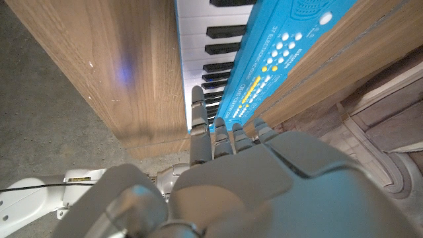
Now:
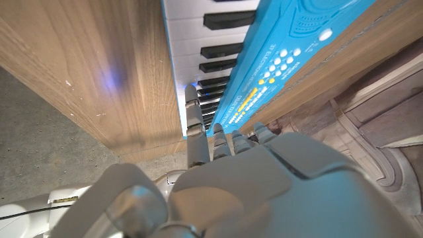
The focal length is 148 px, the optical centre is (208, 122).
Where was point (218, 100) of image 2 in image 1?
[222, 88]
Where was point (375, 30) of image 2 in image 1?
[379, 31]
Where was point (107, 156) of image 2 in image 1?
[114, 150]
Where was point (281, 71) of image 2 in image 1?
[284, 58]
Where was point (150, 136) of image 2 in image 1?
[157, 129]
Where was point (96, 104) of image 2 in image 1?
[112, 89]
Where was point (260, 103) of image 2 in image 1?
[263, 95]
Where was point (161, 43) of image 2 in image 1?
[175, 30]
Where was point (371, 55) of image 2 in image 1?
[377, 58]
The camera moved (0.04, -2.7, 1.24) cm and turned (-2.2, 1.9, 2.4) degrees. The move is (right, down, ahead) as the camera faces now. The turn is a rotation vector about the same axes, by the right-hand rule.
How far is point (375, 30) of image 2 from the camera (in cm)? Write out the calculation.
Same point in image 1: (379, 31)
Lens distortion: small, but non-square pixels can throw off triangulation
Depth by eye ~ 25.5 cm
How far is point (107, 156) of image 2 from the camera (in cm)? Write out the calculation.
Same point in image 1: (114, 150)
Lens distortion: small
Without the rotation = (114, 150) rotated by (2.2, -1.9, -2.4) degrees = (109, 149)
Parallax in y = 149 - 156 = -7 px, too small to triangulate
Depth by eye ~ 69.2 cm
